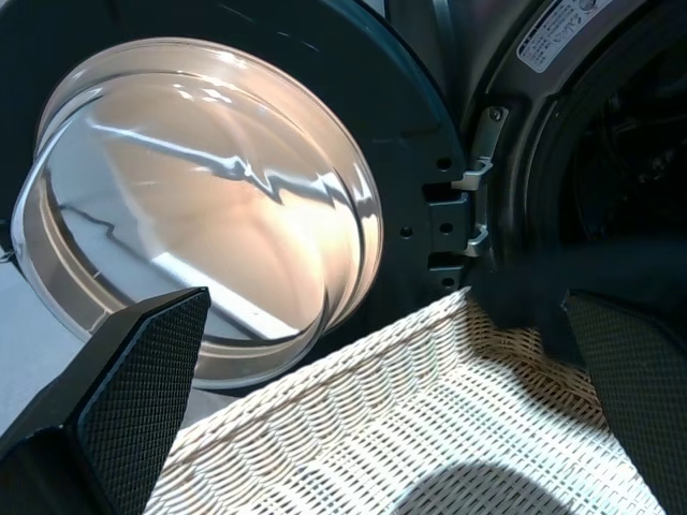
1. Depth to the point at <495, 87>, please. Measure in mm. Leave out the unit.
304
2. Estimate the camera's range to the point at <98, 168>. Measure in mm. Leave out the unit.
285
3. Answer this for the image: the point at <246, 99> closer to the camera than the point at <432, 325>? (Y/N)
Y
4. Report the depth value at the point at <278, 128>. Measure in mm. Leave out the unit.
279
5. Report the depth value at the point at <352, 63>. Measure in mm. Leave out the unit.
268
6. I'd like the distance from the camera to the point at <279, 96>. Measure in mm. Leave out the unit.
276
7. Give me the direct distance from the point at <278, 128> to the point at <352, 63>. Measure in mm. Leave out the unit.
63
